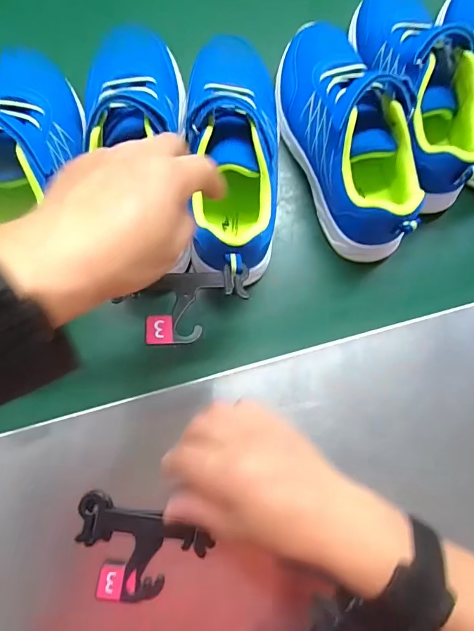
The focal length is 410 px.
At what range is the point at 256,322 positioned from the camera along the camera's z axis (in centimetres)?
40.2

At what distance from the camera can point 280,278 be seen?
40.9 centimetres

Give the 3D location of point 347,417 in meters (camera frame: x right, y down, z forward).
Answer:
(0.095, 0.088, 0.352)

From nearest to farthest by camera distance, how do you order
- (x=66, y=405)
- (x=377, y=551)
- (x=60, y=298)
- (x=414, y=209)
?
1. (x=60, y=298)
2. (x=377, y=551)
3. (x=414, y=209)
4. (x=66, y=405)

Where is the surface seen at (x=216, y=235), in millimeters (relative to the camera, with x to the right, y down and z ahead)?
(-16, -63, 318)

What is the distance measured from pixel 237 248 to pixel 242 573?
0.892 ft

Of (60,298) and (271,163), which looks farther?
(271,163)

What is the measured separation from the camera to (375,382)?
36.2 cm

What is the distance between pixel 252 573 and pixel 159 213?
31.0 centimetres

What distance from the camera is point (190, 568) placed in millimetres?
347

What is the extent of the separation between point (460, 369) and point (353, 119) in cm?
24.6

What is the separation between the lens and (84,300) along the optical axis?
0.18m

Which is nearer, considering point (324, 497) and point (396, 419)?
point (324, 497)

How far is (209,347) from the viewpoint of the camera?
0.40 metres

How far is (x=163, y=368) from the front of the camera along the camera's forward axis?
1.310 ft

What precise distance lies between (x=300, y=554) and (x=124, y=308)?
25.5cm

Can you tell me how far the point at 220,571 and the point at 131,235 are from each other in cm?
30.2

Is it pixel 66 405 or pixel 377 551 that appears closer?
pixel 377 551

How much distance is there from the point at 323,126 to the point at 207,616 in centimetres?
43.3

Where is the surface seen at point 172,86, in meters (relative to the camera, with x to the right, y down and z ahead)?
(-0.060, -0.212, 0.378)

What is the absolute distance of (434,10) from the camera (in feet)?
1.54

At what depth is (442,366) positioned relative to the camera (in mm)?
381

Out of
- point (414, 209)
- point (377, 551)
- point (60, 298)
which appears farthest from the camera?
point (414, 209)
